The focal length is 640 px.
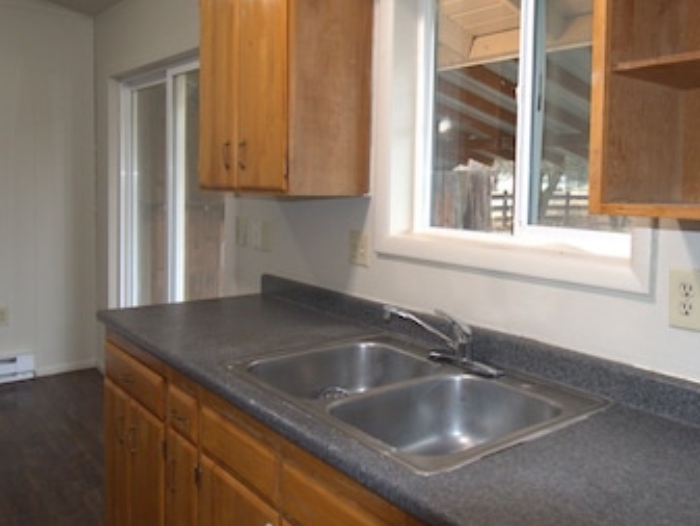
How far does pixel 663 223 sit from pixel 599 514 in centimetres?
62

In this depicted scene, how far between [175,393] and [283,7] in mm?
1132

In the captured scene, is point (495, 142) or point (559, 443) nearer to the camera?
point (559, 443)

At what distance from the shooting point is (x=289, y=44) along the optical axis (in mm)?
1886

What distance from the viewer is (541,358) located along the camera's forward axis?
1509 millimetres

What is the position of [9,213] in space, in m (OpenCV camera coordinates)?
(-2.14, -0.33, 4.49)

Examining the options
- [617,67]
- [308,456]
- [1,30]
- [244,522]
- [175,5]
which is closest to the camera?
[617,67]

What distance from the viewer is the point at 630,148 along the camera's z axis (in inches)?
43.2

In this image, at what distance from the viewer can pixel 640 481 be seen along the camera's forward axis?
99 centimetres

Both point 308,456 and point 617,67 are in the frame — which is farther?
point 308,456

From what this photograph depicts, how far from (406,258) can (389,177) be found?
0.88 feet

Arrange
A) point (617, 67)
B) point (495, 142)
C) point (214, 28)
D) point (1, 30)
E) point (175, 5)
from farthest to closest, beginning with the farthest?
point (1, 30), point (175, 5), point (214, 28), point (495, 142), point (617, 67)

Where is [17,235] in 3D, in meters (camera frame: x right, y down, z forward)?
(-2.10, -0.19, 4.54)

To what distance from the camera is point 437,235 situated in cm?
199

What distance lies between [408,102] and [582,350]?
1008mm

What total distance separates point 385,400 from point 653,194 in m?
0.76

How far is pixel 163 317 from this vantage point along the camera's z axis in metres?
2.28

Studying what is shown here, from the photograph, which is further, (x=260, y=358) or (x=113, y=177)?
(x=113, y=177)

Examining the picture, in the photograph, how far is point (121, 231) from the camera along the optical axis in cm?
438

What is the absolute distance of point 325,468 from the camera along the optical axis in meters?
1.24

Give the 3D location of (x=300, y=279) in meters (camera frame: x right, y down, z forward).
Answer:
(-0.18, 0.06, 2.53)

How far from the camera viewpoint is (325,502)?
1232mm

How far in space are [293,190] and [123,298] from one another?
2.81 m
